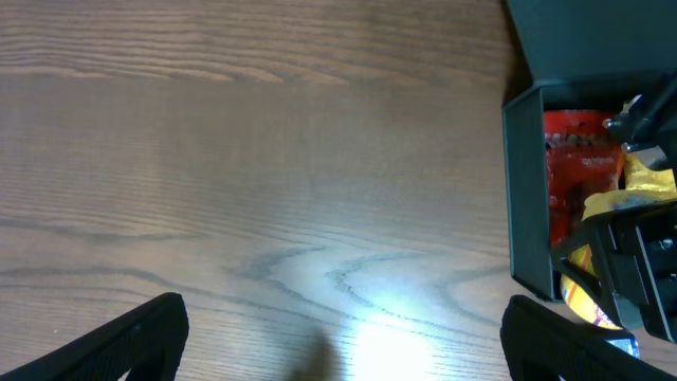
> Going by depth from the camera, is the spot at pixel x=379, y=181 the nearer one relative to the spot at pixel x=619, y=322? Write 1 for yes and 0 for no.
0
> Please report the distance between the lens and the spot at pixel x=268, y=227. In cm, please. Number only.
39.2
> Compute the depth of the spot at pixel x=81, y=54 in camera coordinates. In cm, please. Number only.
41.5
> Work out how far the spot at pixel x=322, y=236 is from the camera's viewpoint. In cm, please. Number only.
38.5
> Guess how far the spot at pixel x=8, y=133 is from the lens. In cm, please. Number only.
42.9
